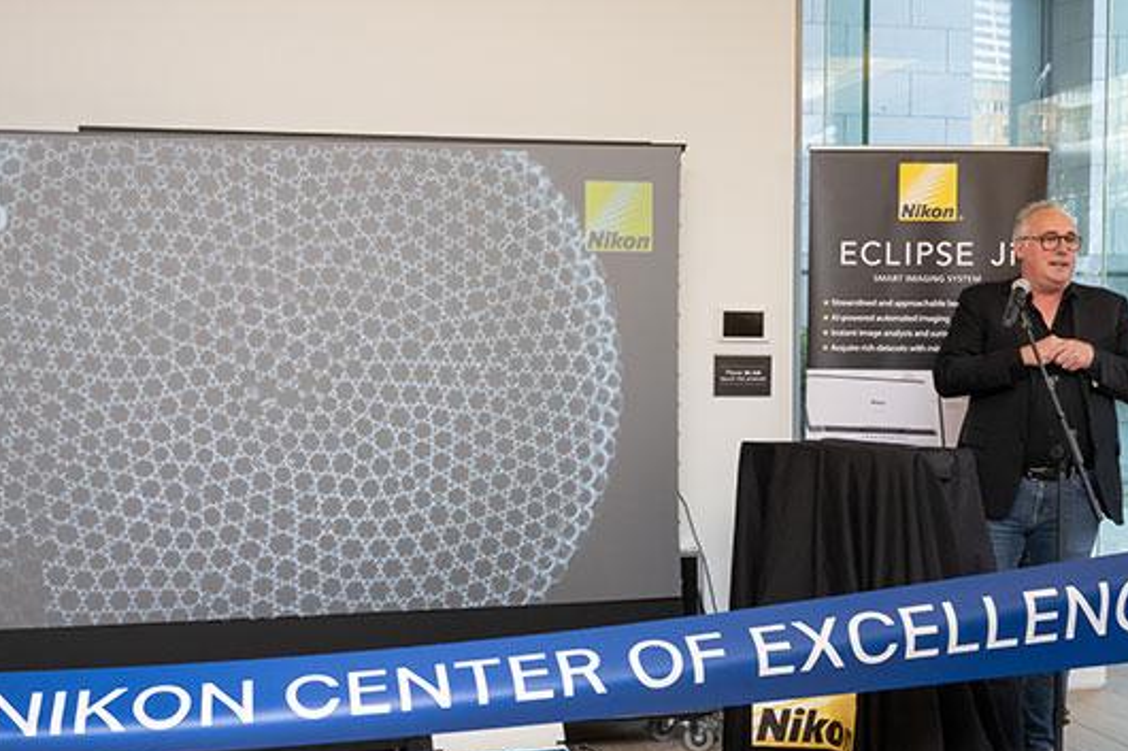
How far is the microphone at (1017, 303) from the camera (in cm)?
355.1
